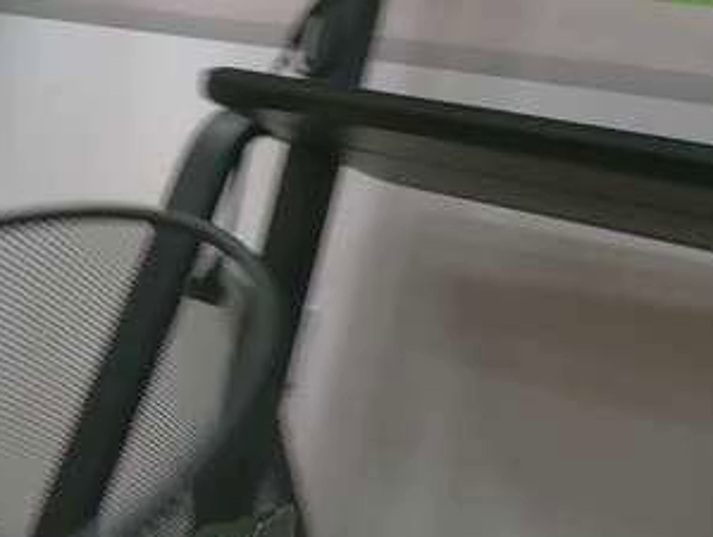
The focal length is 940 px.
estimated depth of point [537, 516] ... 0.798 m
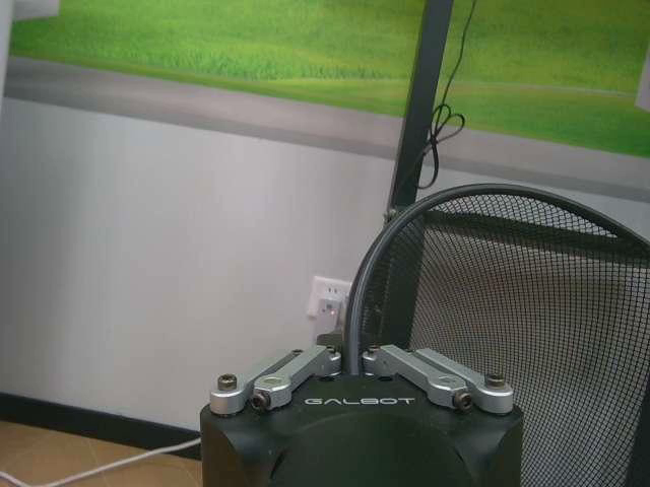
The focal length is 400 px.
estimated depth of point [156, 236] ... 0.823 m
